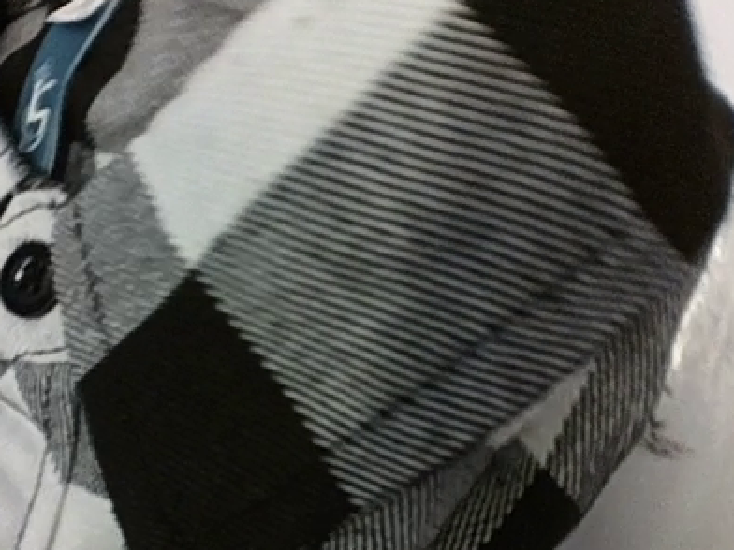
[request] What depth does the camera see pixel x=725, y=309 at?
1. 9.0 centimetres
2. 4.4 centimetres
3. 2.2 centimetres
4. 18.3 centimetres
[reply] 1
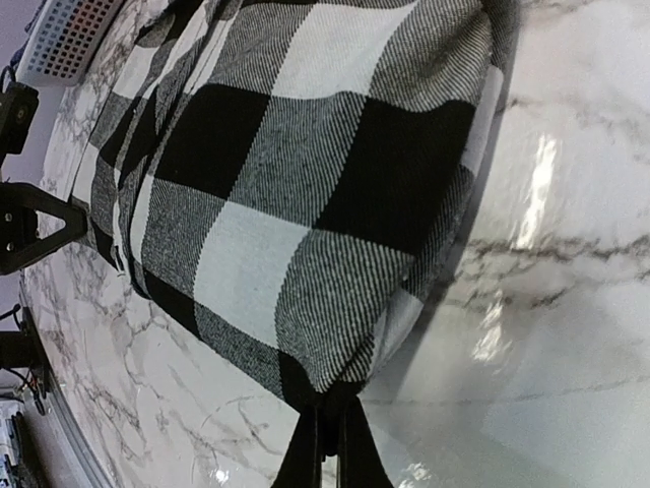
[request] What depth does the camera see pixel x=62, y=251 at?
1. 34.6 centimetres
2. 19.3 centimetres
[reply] 1
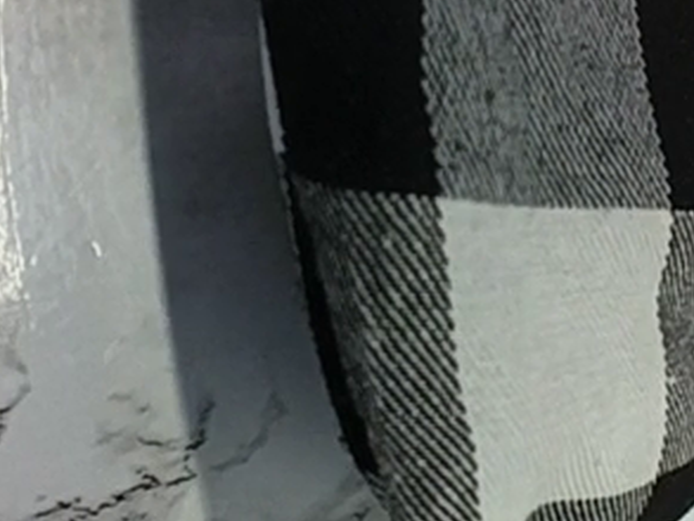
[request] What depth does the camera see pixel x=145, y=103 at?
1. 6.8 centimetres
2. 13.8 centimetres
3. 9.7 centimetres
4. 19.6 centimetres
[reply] 3
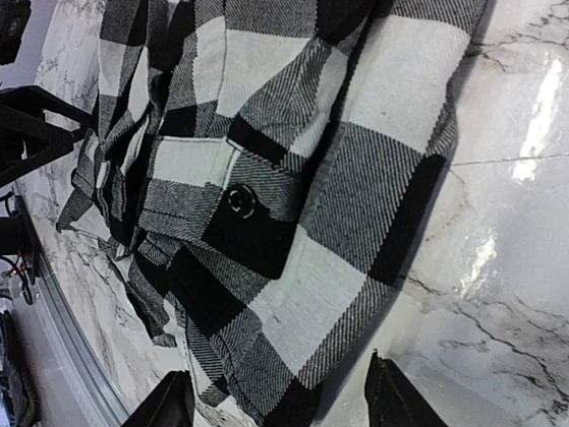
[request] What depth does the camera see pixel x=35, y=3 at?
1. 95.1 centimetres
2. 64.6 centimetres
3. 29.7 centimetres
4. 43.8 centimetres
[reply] 4
